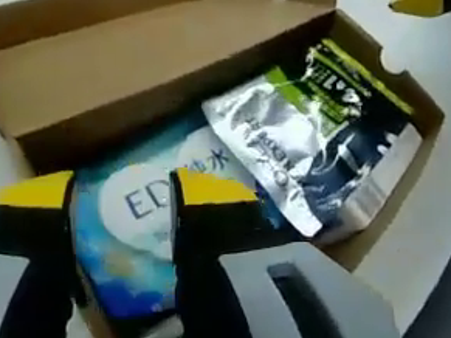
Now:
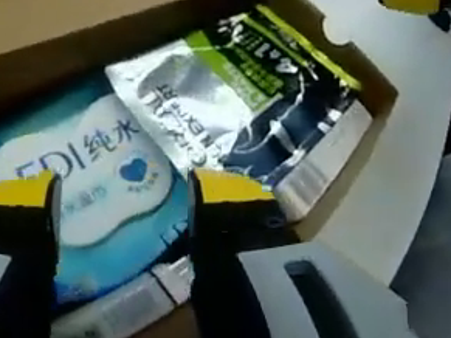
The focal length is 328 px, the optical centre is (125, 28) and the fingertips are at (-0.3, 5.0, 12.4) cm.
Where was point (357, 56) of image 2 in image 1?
[410, 83]
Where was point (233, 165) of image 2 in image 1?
[309, 184]
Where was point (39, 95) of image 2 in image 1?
[142, 129]
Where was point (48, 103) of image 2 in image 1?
[151, 135]
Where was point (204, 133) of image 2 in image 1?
[286, 158]
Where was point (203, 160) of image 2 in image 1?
[285, 182]
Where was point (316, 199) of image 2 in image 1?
[376, 212]
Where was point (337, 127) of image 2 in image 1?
[393, 149]
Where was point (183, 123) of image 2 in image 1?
[268, 150]
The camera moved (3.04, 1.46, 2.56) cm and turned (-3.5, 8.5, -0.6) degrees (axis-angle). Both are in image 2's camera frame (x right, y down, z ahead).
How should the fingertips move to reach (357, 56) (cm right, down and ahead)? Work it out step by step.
Same point in image 1: (410, 83)
Lens distortion: too large to triangulate
Depth by eye ≈ 20.8 cm
Right of the camera ≈ 18.0 cm
Down from the camera ≈ 2.2 cm
Offset = (right, down, depth) − fingertips = (18.0, 2.2, 20.8) − (-0.3, 5.0, 12.4) = (18.3, -2.8, 8.4) cm
If I closed now, would that point be between the fingertips? no
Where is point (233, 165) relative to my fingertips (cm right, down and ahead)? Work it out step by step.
Same point in image 1: (309, 184)
Lens distortion: too large to triangulate
Depth by eye ≈ 15.9 cm
Right of the camera ≈ 5.8 cm
Down from the camera ≈ 7.4 cm
Offset = (right, down, depth) − fingertips = (5.8, 7.4, 15.9) − (-0.3, 5.0, 12.4) = (6.1, 2.4, 3.5) cm
If I closed now, would that point be between the fingertips? no
